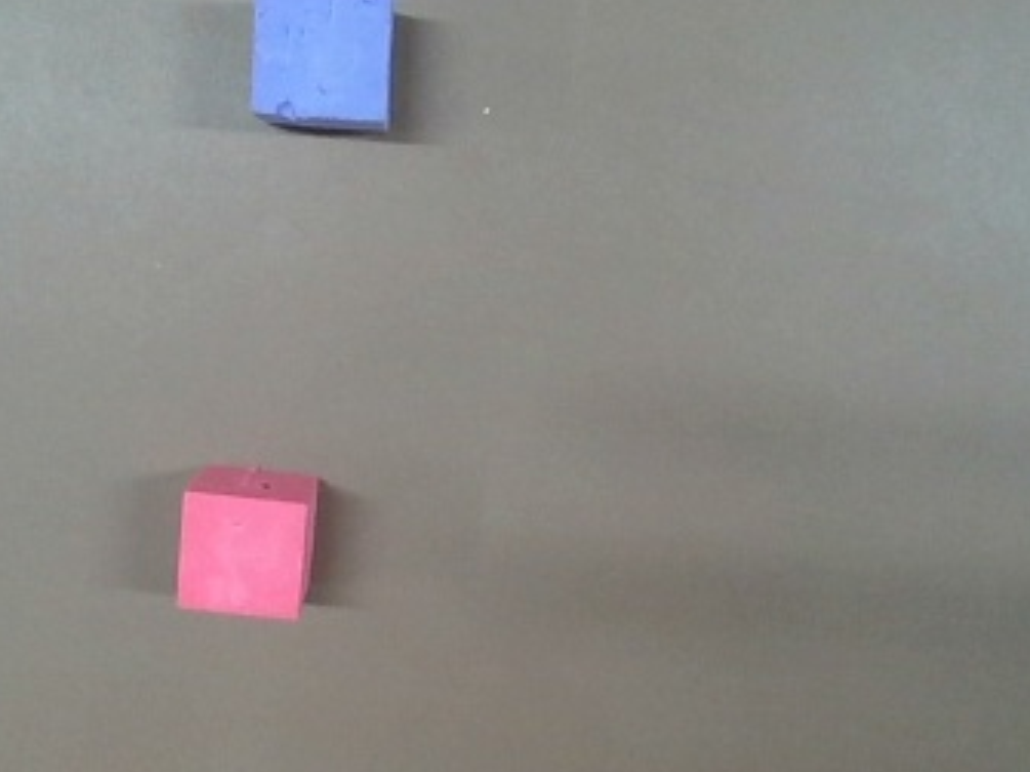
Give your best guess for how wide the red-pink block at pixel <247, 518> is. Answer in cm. approx. 6.2 centimeters
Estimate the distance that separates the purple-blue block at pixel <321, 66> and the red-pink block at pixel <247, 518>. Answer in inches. approx. 8.4 inches
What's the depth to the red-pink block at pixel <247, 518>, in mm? approx. 574 millimeters
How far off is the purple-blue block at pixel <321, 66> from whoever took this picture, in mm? approx. 537 millimeters
